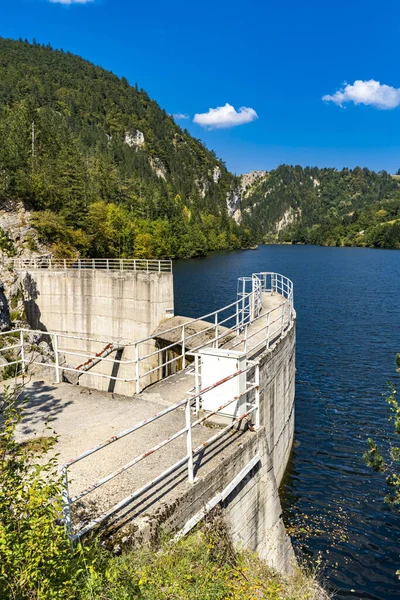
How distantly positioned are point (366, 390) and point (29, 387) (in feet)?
53.4

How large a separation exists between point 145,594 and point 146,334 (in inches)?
785

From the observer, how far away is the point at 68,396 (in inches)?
380

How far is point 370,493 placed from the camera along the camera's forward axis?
1310cm

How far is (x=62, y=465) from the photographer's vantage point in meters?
4.25

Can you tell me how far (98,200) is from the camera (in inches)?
2781

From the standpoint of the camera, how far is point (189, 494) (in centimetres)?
591

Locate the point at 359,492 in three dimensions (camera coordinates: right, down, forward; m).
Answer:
(5.06, 6.11, 13.15)

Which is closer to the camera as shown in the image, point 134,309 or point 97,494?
point 97,494

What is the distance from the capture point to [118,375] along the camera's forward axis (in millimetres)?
24125

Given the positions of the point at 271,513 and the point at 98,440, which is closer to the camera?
the point at 98,440

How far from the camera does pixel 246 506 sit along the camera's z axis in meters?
7.63

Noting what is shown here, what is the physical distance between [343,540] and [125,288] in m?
17.6

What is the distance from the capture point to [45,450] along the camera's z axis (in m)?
4.31

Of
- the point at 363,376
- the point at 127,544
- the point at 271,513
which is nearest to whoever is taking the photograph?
the point at 127,544

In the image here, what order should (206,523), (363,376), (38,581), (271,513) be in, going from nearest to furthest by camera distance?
(38,581)
(206,523)
(271,513)
(363,376)

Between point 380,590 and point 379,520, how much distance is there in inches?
96.3

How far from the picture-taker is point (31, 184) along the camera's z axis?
44188 millimetres

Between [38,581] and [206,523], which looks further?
[206,523]

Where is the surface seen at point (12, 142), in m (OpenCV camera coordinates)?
(-22.65, -19.02, 50.06)

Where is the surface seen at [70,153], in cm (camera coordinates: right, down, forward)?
(-2070, -2341, 6625)

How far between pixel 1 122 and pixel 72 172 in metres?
17.3

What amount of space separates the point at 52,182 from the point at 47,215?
956 centimetres
